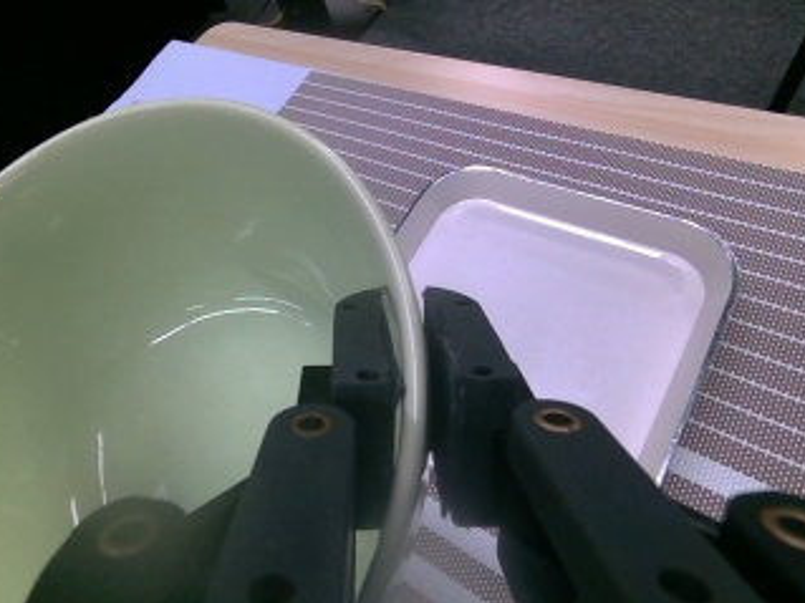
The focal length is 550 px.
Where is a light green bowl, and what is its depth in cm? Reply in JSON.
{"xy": [102, 324], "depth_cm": 18.5}
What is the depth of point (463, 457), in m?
0.079
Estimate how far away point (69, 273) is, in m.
0.175
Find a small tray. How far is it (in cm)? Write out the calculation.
Location: (599, 278)
Endpoints: (440, 182), (703, 370)
Span in pixels = √((703 - 440)² + (370 - 182)²) = 323 px
True span ≈ 15.9 cm
Depth = focal length · true span / span in pixels = 550 · 15.9 / 323 = 27.1 cm
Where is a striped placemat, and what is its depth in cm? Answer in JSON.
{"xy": [788, 425], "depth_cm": 21.1}
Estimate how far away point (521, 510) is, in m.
0.071
